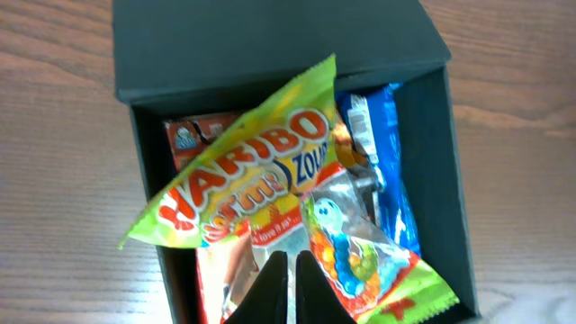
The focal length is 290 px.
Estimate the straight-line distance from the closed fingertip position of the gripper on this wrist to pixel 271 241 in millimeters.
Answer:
63

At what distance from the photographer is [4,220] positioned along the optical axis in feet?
0.66

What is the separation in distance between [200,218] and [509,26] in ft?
1.16

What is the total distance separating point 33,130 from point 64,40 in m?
0.07

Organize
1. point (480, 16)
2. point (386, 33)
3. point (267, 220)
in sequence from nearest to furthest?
point (267, 220), point (386, 33), point (480, 16)

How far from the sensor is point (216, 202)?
0.15m

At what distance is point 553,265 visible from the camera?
322mm

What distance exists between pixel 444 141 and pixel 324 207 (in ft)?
0.33

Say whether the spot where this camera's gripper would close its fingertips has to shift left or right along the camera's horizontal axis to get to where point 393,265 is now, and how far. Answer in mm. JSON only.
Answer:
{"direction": "right", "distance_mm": 67}

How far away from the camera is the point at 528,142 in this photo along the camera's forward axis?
12.16 inches

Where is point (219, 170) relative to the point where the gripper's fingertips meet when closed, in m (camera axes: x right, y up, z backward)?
(-0.035, 0.030, -0.052)

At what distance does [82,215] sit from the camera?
0.21 metres

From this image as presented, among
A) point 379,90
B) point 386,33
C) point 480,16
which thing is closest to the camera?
point 386,33

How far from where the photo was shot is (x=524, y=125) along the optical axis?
307 mm

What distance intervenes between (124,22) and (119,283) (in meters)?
0.18

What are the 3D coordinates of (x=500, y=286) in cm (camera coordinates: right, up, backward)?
(22.3, -13.1, -30.6)

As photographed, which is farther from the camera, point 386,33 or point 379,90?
point 379,90

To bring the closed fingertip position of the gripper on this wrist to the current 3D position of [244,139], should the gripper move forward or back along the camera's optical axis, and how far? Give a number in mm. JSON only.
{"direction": "forward", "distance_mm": 56}

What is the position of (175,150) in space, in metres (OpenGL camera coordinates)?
(-0.067, 0.007, -0.172)

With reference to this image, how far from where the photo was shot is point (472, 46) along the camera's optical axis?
289mm

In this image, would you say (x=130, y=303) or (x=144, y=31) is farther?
(x=130, y=303)

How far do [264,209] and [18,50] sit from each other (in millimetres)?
208

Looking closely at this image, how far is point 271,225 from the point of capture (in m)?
0.16

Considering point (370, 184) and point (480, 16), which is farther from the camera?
point (480, 16)

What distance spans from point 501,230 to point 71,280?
0.39 m

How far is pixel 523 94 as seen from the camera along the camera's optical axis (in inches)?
12.03

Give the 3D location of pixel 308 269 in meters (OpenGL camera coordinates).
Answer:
(0.005, -0.029, -0.078)
